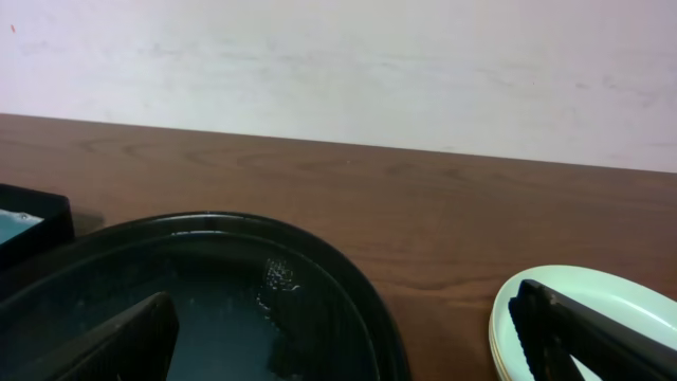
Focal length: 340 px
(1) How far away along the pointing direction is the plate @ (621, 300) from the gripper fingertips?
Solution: Approx. 6.0 in.
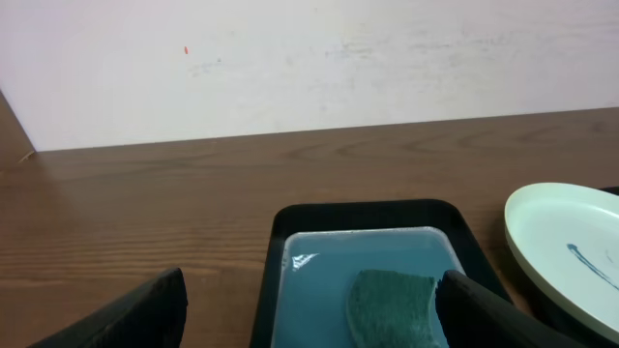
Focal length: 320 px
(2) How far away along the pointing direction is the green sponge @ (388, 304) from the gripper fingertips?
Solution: Approx. 4.0 in.
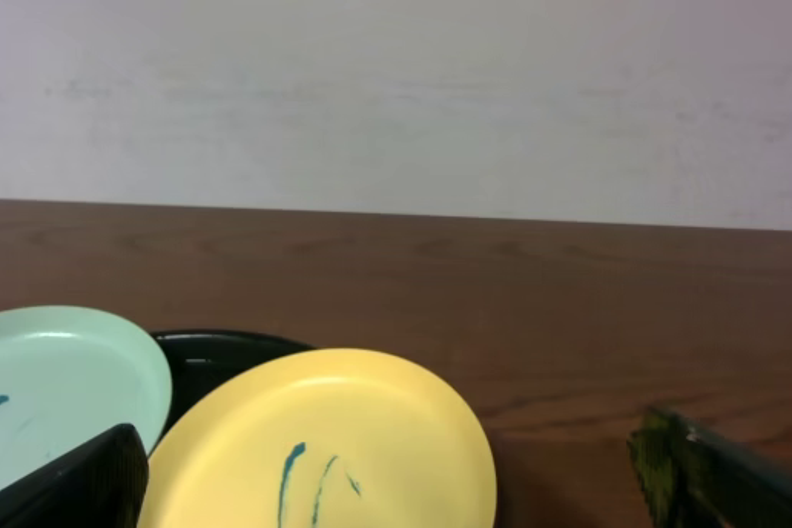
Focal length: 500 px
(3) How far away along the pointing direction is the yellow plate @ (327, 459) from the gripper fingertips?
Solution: Approx. 5.4 in.
